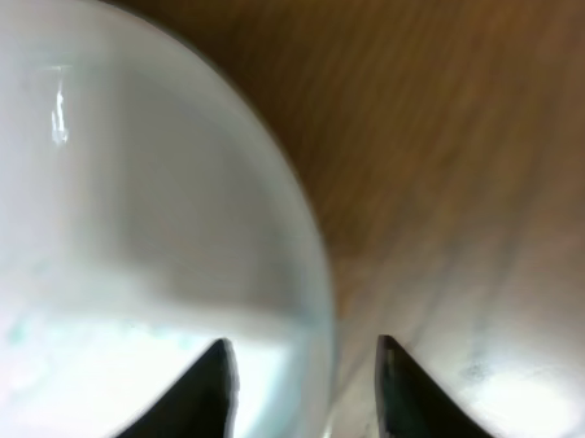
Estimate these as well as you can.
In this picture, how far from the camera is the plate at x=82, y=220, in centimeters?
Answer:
14.1 cm
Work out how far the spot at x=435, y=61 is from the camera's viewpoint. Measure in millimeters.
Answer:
127 mm
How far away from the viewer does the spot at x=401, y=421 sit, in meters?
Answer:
0.072 m
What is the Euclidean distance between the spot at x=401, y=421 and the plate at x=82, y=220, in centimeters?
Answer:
11.7 cm
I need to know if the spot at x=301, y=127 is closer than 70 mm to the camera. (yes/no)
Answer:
No
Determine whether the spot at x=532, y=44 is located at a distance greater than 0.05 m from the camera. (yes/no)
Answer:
Yes
